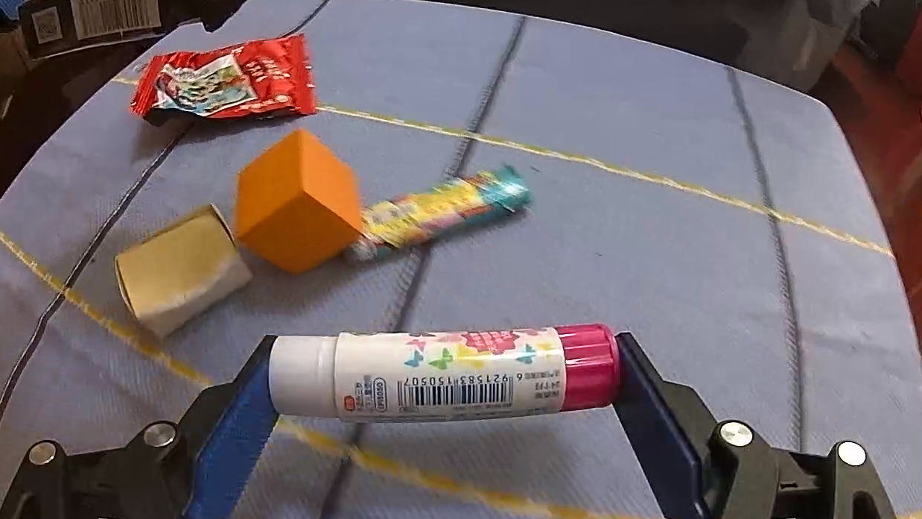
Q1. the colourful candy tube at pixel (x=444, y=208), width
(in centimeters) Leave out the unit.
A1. 2.2

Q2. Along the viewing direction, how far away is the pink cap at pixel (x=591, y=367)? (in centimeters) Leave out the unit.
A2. 10.0

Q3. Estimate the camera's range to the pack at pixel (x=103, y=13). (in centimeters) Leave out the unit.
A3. 10.6

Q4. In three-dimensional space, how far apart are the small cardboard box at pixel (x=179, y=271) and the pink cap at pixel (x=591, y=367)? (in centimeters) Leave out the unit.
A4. 15.0

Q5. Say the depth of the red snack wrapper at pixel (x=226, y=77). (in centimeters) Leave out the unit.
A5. 25.6

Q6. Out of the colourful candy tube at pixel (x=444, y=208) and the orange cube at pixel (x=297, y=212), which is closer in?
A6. orange cube

